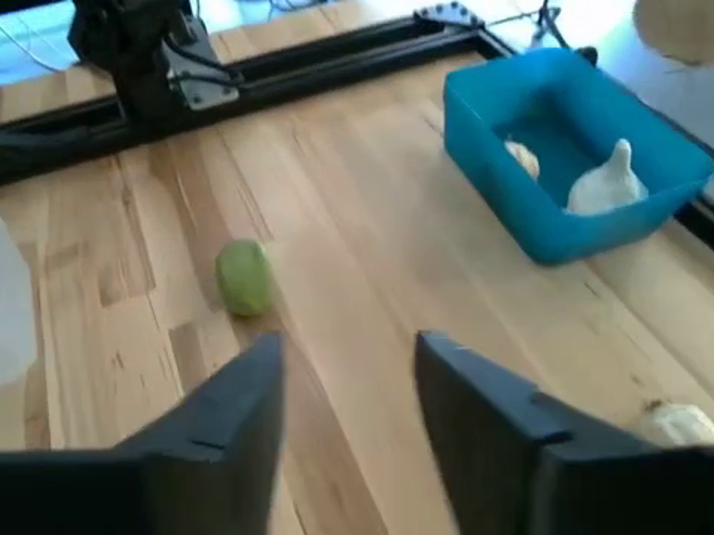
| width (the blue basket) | 141 mm |
